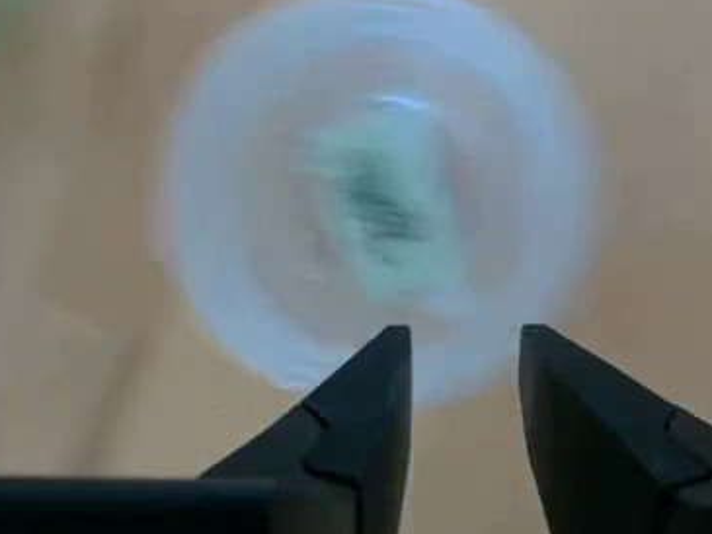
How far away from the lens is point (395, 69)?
17.0cm

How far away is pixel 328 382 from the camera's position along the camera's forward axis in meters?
0.083

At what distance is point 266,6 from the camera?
0.210 m

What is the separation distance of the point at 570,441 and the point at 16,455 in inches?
8.84

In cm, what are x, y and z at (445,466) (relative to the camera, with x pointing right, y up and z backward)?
(3.2, -7.0, -22.2)

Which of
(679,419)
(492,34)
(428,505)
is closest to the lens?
(679,419)

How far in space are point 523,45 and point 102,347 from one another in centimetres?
17.9

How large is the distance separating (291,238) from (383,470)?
11.4 cm

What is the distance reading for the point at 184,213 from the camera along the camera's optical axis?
17.0 cm

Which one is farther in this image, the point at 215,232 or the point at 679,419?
the point at 215,232

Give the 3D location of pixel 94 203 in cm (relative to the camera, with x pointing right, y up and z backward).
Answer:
(-9.1, 2.2, -22.3)

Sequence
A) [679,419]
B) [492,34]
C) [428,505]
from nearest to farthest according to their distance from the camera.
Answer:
[679,419] < [492,34] < [428,505]

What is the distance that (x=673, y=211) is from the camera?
20.4cm

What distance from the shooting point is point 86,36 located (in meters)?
0.217

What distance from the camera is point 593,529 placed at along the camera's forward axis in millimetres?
71

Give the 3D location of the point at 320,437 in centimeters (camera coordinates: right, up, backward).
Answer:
(-0.4, -1.8, -6.7)

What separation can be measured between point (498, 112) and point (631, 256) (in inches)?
3.09

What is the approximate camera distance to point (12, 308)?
9.09 inches

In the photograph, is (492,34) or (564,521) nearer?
(564,521)

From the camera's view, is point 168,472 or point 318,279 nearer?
point 318,279

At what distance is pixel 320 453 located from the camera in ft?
0.212

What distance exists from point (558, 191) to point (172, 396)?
5.93 inches

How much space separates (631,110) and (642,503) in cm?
17.3
